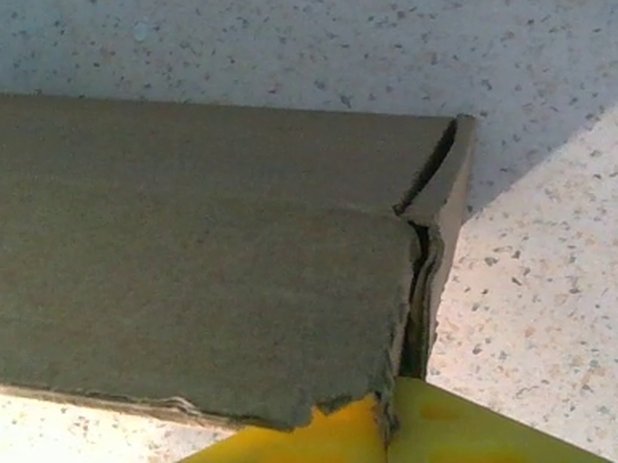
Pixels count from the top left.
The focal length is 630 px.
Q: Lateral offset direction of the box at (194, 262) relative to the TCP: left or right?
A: left
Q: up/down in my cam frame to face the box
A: up
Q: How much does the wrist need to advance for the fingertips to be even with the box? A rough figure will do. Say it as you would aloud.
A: one centimetre
